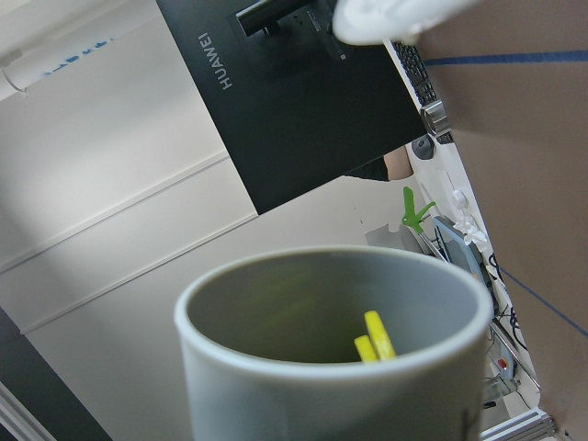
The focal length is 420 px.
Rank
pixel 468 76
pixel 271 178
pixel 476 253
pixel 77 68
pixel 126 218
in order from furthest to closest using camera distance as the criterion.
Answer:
pixel 126 218, pixel 77 68, pixel 476 253, pixel 271 178, pixel 468 76

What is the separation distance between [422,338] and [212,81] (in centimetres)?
66.5

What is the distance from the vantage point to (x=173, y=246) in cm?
271.8

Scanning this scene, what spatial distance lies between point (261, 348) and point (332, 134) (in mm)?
591

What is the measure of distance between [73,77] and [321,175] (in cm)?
227.2

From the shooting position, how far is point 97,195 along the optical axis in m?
2.587

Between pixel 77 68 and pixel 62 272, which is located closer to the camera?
pixel 77 68

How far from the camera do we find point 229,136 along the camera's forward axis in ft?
2.333

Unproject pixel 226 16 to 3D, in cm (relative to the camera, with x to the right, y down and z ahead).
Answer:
(-11.7, -34.6, 72.6)

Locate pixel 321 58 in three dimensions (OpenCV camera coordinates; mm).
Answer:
(43, -269, 711)

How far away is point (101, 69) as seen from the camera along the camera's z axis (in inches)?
95.14

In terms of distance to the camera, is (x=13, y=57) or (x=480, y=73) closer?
(x=480, y=73)

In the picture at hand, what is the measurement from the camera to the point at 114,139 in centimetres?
251.6

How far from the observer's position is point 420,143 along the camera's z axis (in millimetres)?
1138

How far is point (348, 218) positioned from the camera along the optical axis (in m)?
2.786

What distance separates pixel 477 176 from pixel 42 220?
264.3 centimetres

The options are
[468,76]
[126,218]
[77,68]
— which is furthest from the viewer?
[126,218]

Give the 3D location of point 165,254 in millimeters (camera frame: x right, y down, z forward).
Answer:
(-829, 225, 2725)

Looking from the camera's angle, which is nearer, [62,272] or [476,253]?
[476,253]

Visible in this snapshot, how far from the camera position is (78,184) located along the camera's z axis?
2558 mm

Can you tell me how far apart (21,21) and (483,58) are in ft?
6.451

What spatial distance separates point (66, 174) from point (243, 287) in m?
2.764

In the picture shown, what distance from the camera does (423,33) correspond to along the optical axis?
62.1 cm
